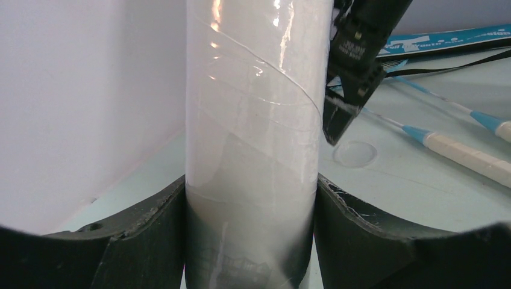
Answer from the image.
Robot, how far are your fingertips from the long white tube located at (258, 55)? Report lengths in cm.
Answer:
Roughly 7.8 centimetres.
